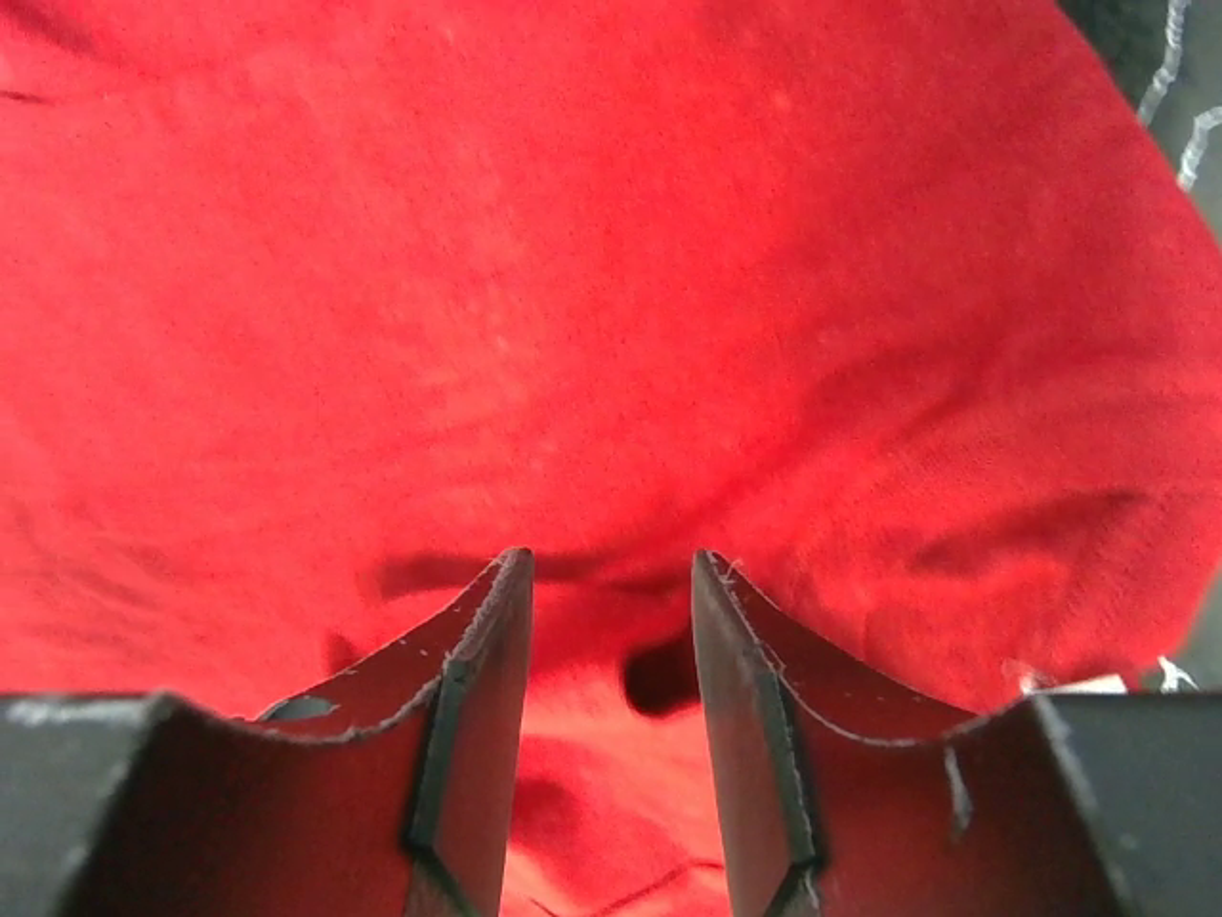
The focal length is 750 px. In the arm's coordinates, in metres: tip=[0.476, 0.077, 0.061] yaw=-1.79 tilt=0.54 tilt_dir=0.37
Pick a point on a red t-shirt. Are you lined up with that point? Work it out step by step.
Red t-shirt: at (821, 291)
Going straight down, the gripper lands at: (671, 467)
Error right in the picture: about 0.033 m
Error up in the picture: about 0.046 m
Picture right, in the arm's axes = (cos(yaw), sin(yaw)) = (cos(-1.79), sin(-1.79)) = (-0.217, -0.976)
Picture up, in the arm's axes = (-sin(yaw), cos(yaw)) = (0.976, -0.217)
Move = error right * picture right + error up * picture up = 0.033 * (-0.217, -0.976) + 0.046 * (0.976, -0.217) = (0.038, -0.042) m
Goal = tip + move = (0.476, 0.077) + (0.038, -0.042) = (0.514, 0.035) m
Length of the move = sqrt(0.038^2 + (-0.042)^2) = 0.057 m
Lined up (within 0.02 m)? 0.057 >= 0.02, so no
